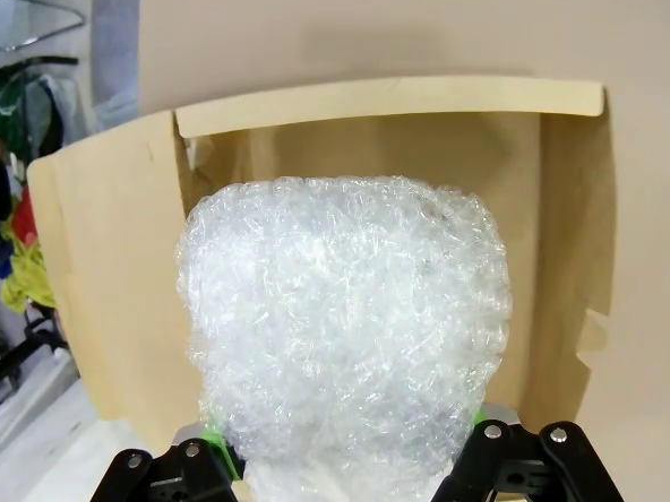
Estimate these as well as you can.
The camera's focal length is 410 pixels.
Estimate the distance between the camera and the surface at (x=205, y=11).
Answer: 23 cm
which one is more distant the surface at (x=1, y=240) or the surface at (x=471, y=294)
Answer: the surface at (x=1, y=240)
Tell me the distance from the viewpoint to the surface at (x=584, y=27).
Answer: 19 cm
Depth to the surface at (x=344, y=175), please.
Answer: 24 cm
Need to know the nearer one: the surface at (x=283, y=149) or the surface at (x=180, y=164).
Answer: the surface at (x=180, y=164)
